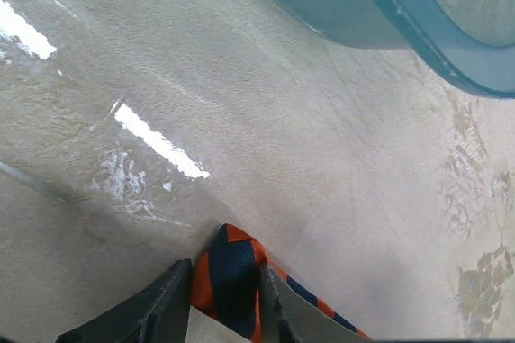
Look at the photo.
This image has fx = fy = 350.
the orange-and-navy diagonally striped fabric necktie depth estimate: 141 mm
